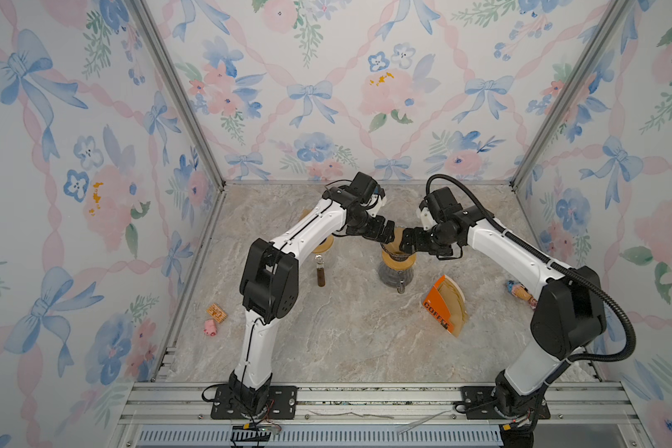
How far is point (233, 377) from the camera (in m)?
0.653
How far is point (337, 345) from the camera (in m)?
0.847
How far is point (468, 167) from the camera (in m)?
1.245
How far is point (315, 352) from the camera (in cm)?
83.5
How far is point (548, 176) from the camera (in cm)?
110.2
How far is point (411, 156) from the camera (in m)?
1.206
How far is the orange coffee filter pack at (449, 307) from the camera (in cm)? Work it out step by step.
Endpoints: (436, 320), (462, 294)
True span ≈ 10.8 cm
Span in pixels = √((462 − 436)² + (320 − 294)²) = 37 px
Focal length ≈ 310 px
Distance from the camera = focal length × true span / span in pixels = 310 × 10.8 / 37 = 90.5 cm
